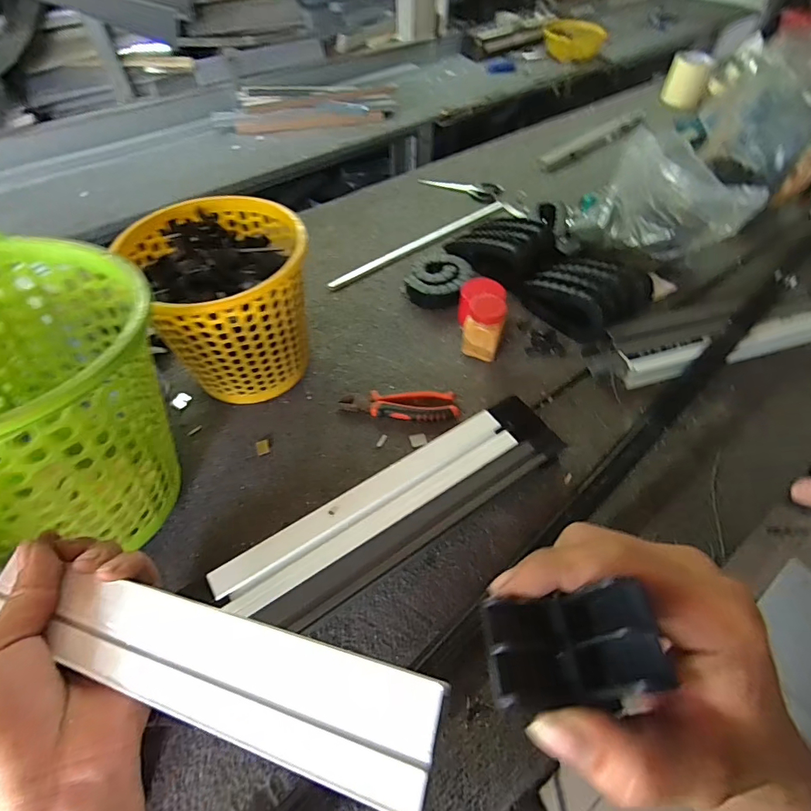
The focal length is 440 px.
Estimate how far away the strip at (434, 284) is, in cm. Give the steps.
Edges: (453, 255), (421, 308)
Real size across the view ≈ 10.0 cm
Size in the image = √((453 - 421)² + (308 - 255)²) = 62 px
Distance = focal length · real size / size in the image = 440 · 10.0 / 62 = 71.0 cm
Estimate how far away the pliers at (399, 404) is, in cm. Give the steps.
Edges: (339, 406), (458, 406)
Real size across the view ≈ 15.2 cm
Size in the image = 458 - 339 = 119 px
Distance = focal length · real size / size in the image = 440 · 15.2 / 119 = 56.2 cm
